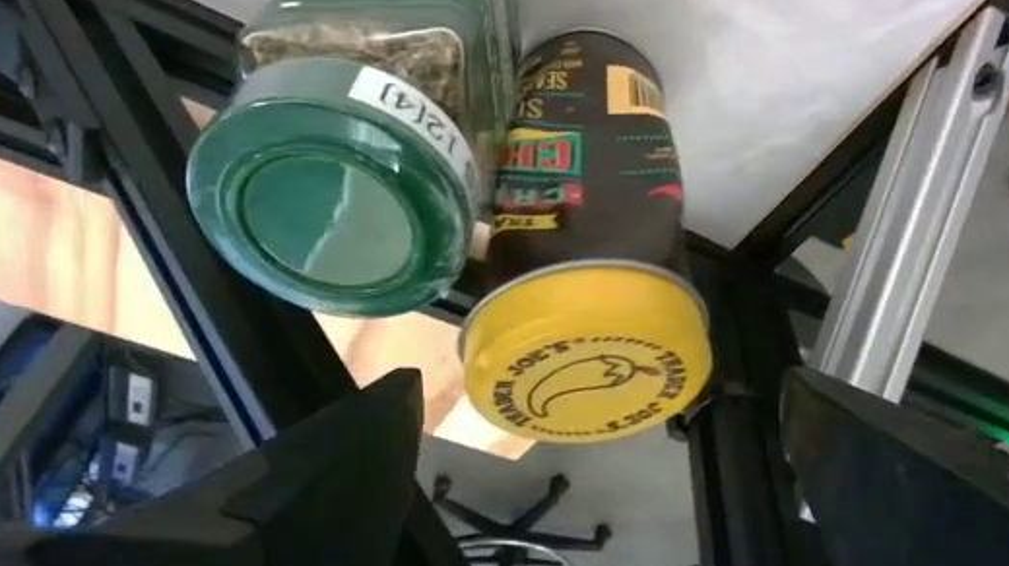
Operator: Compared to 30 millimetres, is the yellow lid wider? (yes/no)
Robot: Yes.
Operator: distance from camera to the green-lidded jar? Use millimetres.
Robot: 97 millimetres.
